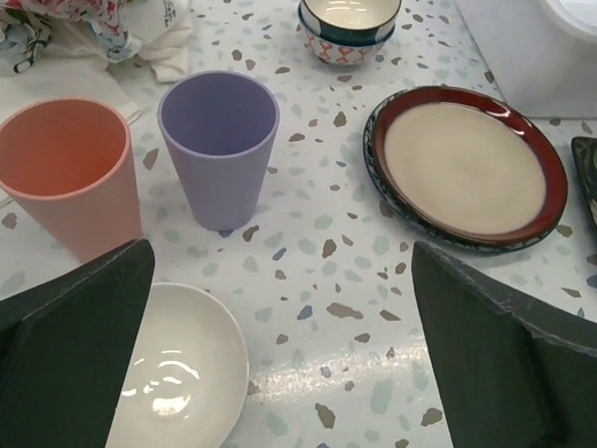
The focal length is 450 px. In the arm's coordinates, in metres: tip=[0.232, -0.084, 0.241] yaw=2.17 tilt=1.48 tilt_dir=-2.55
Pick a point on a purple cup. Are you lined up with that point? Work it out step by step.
Purple cup: at (219, 116)
Going straight down, the gripper lands at: (262, 394)
Offset right in the image ≈ -0.048 m
Offset up in the image ≈ 0.192 m
Image right, in the arm's axes = (cos(yaw), sin(yaw)) = (cos(2.17), sin(2.17)) = (-0.564, 0.826)
Image up, in the arm's axes = (-sin(yaw), cos(yaw)) = (-0.826, -0.564)
Move = offset right × image right + offset up × image up = -0.048 × (-0.564, 0.826) + 0.192 × (-0.826, -0.564) = (-0.132, -0.148) m
Goal = tip + move = (0.232, -0.084) + (-0.132, -0.148) = (0.100, -0.232) m
Length of the move = √((-0.132)² + (-0.148)²) = 0.198 m
Lined up (within 0.02 m)? 0.198 ≥ 0.02, so no
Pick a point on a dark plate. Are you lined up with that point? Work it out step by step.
Dark plate: at (517, 240)
Going straight down, the gripper lands at: (262, 394)
Offset right in the image ≈ 0.220 m
Offset up in the image ≈ 0.123 m
Image right, in the arm's axes = (cos(yaw), sin(yaw)) = (cos(2.17), sin(2.17)) = (-0.564, 0.826)
Image up, in the arm's axes = (-sin(yaw), cos(yaw)) = (-0.826, -0.564)
Move = offset right × image right + offset up × image up = 0.220 × (-0.564, 0.826) + 0.123 × (-0.826, -0.564) = (-0.226, 0.112) m
Goal = tip + move = (0.232, -0.084) + (-0.226, 0.112) = (0.006, 0.028) m
Length of the move = √((-0.226)² + 0.112²) = 0.252 m
Lined up (within 0.02 m)? 0.252 ≥ 0.02, so no
